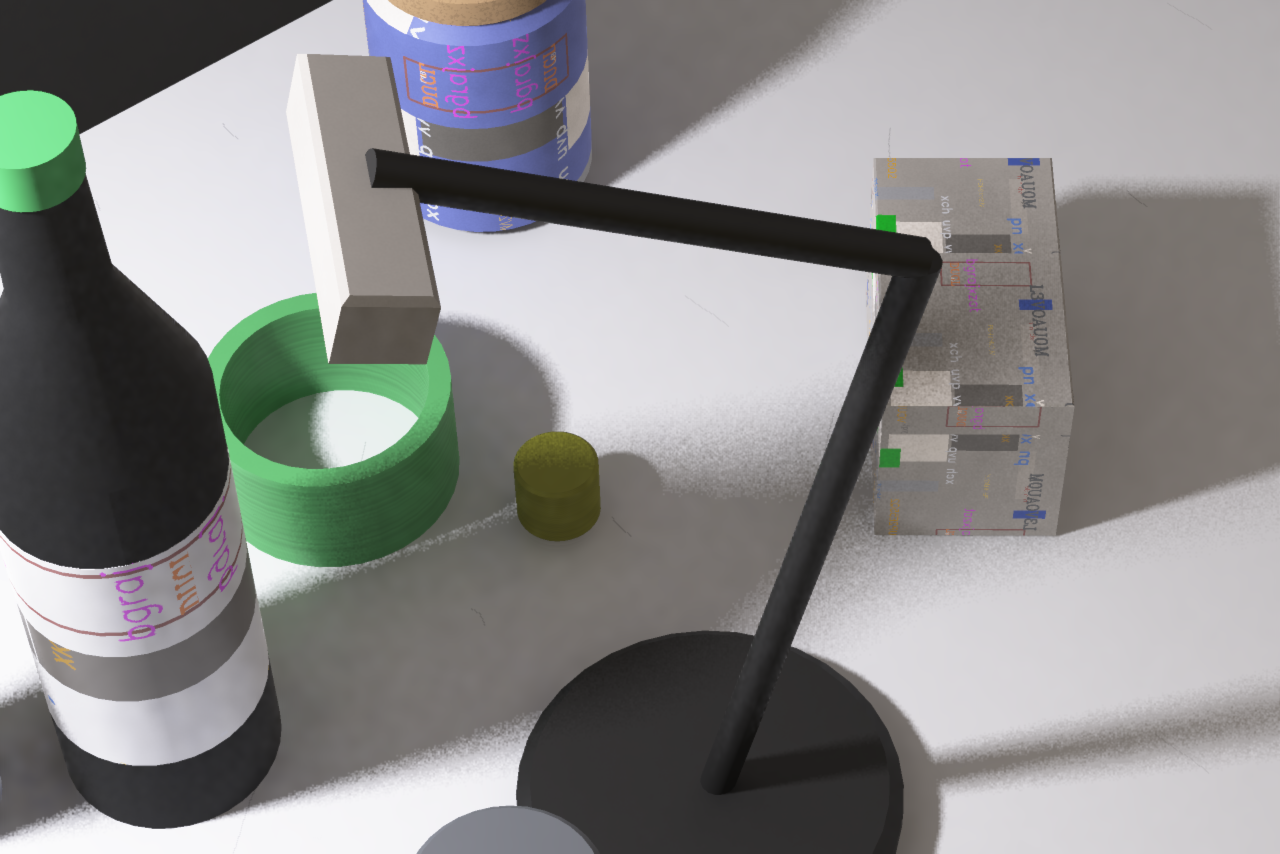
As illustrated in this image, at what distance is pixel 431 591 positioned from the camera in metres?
1.103

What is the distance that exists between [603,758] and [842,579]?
123mm

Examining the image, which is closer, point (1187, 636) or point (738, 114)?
point (1187, 636)

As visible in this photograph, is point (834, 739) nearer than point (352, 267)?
No

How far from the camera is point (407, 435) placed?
108.7cm

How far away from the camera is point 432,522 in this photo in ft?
3.677

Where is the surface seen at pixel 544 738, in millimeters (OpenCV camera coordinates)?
(-33, 106, 1041)

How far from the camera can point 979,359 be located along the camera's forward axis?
1.068m

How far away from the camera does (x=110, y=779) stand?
102.3cm

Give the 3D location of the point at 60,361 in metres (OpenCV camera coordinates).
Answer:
(-0.167, -0.019, 0.877)

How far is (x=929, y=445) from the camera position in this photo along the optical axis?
1.073m

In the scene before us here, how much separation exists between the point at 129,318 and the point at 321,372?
0.887 feet

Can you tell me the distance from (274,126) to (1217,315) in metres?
0.389

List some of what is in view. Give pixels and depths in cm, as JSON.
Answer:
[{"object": "box", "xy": [975, 352], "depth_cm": 107.0}, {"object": "cylinder", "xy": [557, 486], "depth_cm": 109.6}]

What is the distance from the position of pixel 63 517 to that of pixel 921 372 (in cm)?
31.7

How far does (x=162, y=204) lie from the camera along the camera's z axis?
1226 mm

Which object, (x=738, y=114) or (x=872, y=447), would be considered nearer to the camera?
(x=872, y=447)

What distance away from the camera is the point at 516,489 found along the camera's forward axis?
3.633 feet
